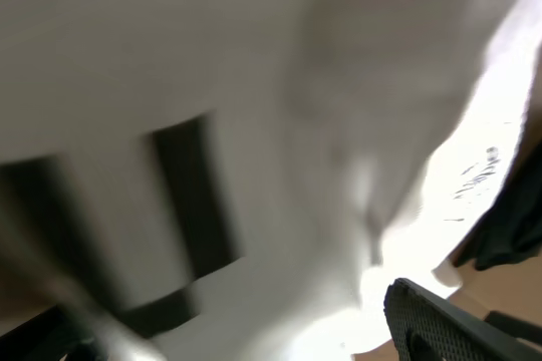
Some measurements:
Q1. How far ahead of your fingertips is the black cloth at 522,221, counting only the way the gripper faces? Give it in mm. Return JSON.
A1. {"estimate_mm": 249}

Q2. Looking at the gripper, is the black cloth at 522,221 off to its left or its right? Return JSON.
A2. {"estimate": "right"}

